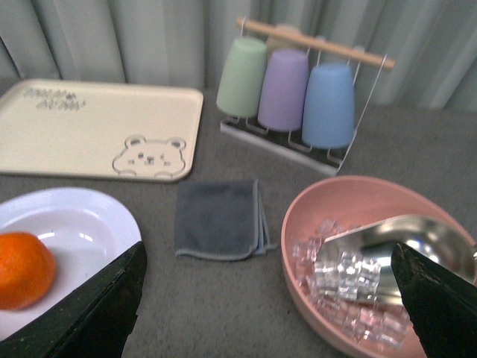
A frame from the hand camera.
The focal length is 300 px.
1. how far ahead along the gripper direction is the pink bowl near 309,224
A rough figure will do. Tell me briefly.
214 millimetres from the fingertips.
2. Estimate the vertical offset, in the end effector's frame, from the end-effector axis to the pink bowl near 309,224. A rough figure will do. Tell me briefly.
It's 158 millimetres down in the gripper's frame.
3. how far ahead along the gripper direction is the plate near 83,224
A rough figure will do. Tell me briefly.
229 millimetres from the fingertips.
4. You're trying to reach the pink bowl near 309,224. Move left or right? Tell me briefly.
That's right.
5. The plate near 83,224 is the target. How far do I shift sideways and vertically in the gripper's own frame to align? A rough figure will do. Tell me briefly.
Shift 212 millimetres left and 171 millimetres down.
